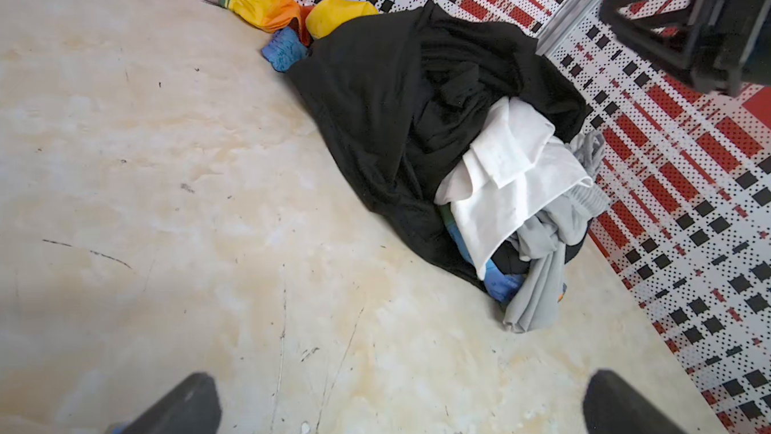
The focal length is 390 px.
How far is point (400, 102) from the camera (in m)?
0.41
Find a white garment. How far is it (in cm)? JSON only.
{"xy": [517, 168], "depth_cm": 37.6}
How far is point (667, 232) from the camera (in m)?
0.67
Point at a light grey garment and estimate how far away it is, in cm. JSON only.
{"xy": [555, 229], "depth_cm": 38.5}
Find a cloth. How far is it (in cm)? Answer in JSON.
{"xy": [399, 84], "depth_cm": 41.9}
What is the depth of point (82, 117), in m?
0.29
